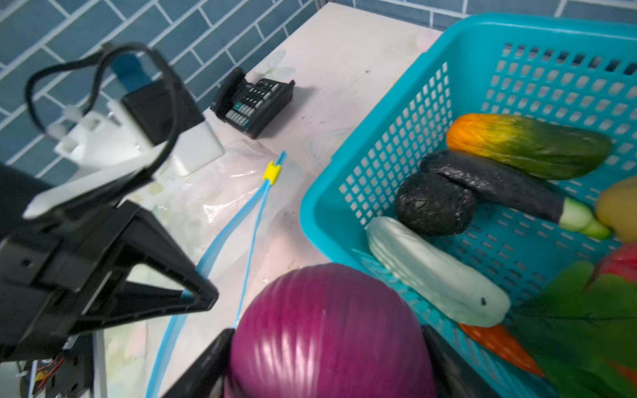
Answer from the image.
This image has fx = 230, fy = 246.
whats closer to the camera the point at (90, 343) or the point at (350, 331)
=> the point at (350, 331)
quick check: the point at (226, 106) or the point at (512, 212) closer to cam?
=> the point at (512, 212)
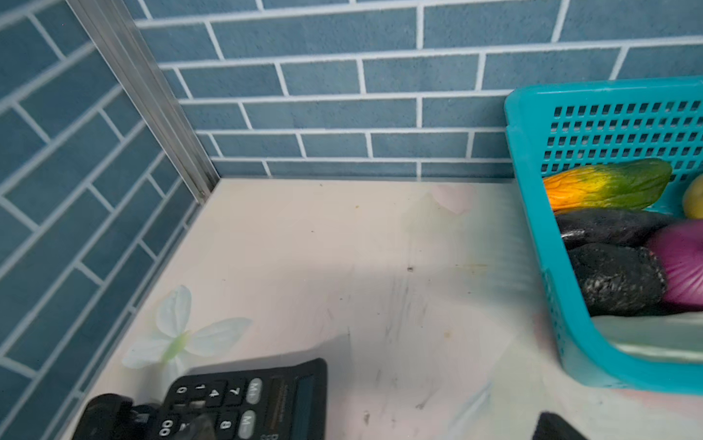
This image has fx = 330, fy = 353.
whats closer to the camera the point at (591, 273) or the point at (104, 207)
=> the point at (591, 273)
quick check: the point at (76, 54) or the point at (583, 401) closer to cam?
=> the point at (583, 401)
